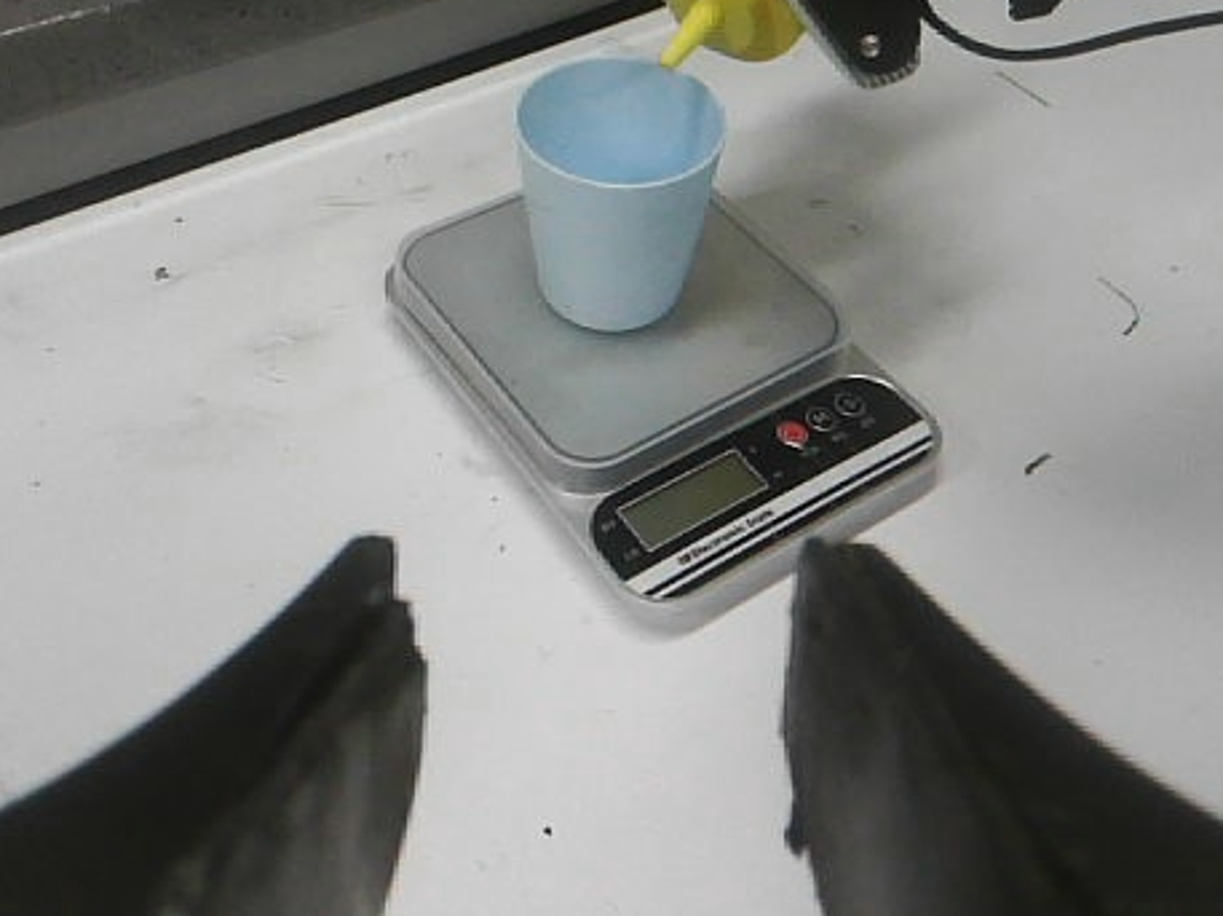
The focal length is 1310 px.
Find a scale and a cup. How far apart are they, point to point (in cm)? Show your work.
Scale: pixel (705, 440), depth ≈ 48.3 cm
Cup: pixel (622, 135), depth ≈ 49.8 cm
Difference across the image ≈ 11.9 cm
Depth difference = 49.8 - 48.3 = 1.5 cm
Straight-line distance = √(difference across the image² + depth difference²) = √(11.9² + 1.5²) = 12.0 cm
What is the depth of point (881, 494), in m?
0.48
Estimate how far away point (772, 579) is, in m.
0.47
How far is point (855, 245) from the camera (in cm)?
60.5
